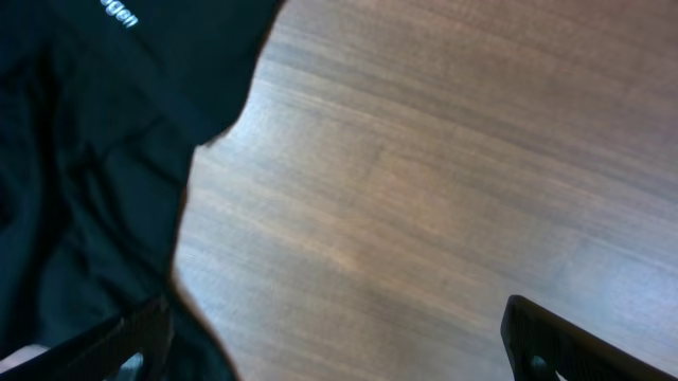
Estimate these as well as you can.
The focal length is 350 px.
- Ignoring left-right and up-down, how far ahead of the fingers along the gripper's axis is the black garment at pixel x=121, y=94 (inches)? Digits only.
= 7.2
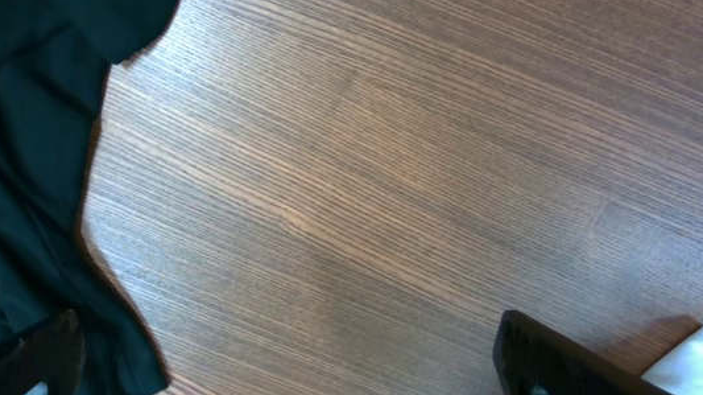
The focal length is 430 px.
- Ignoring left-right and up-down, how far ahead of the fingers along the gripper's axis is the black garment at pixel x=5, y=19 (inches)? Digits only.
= 7.1
